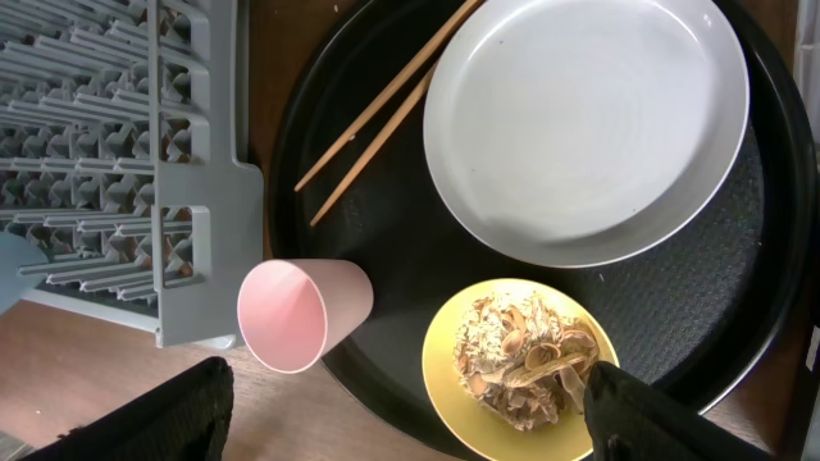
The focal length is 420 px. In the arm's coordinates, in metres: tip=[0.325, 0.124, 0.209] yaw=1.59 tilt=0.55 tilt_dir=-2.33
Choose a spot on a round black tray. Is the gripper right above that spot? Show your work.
Round black tray: at (689, 302)
Going straight down, the gripper lands at: (530, 265)
Gap right in the picture ≈ 0.097 m
Gap up in the picture ≈ -0.017 m
Picture right, in the arm's axes = (cos(yaw), sin(yaw)) = (cos(1.59), sin(1.59)) = (-0.019, 1.000)
Picture up, in the arm's axes = (-sin(yaw), cos(yaw)) = (-1.000, -0.019)
Move = gap right × picture right + gap up × picture up = 0.097 × (-0.019, 1.000) + (-0.017) × (-1.000, -0.019) = (0.015, 0.097) m
Goal = tip + move = (0.325, 0.124) + (0.015, 0.097) = (0.340, 0.221) m
Length of the move = √(0.015² + 0.097²) = 0.098 m
Lined up (within 0.02 m)? 0.098 ≥ 0.02, so no
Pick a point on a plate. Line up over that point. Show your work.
Plate: at (587, 109)
Going straight down, the gripper lands at: (530, 265)
Gap right in the picture ≈ 0.035 m
Gap up in the picture ≈ 0.105 m
Picture right, in the arm's axes = (cos(yaw), sin(yaw)) = (cos(1.59), sin(1.59)) = (-0.019, 1.000)
Picture up, in the arm's axes = (-sin(yaw), cos(yaw)) = (-1.000, -0.019)
Move = gap right × picture right + gap up × picture up = 0.035 × (-0.019, 1.000) + 0.105 × (-1.000, -0.019) = (-0.106, 0.033) m
Goal = tip + move = (0.325, 0.124) + (-0.106, 0.033) = (0.219, 0.157) m
Length of the move = √((-0.106)² + 0.033²) = 0.111 m
Already lined up (within 0.02 m)? 0.111 ≥ 0.02, so no
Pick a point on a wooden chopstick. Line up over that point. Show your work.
Wooden chopstick: at (454, 18)
Going straight down, the gripper lands at: (530, 265)
Gap right in the picture ≈ -0.056 m
Gap up in the picture ≈ 0.178 m
Picture right, in the arm's axes = (cos(yaw), sin(yaw)) = (cos(1.59), sin(1.59)) = (-0.019, 1.000)
Picture up, in the arm's axes = (-sin(yaw), cos(yaw)) = (-1.000, -0.019)
Move = gap right × picture right + gap up × picture up = -0.056 × (-0.019, 1.000) + 0.178 × (-1.000, -0.019) = (-0.177, -0.059) m
Goal = tip + move = (0.325, 0.124) + (-0.177, -0.059) = (0.148, 0.065) m
Length of the move = √((-0.177)² + (-0.059)²) = 0.187 m
Already lined up (within 0.02 m)? 0.187 ≥ 0.02, so no
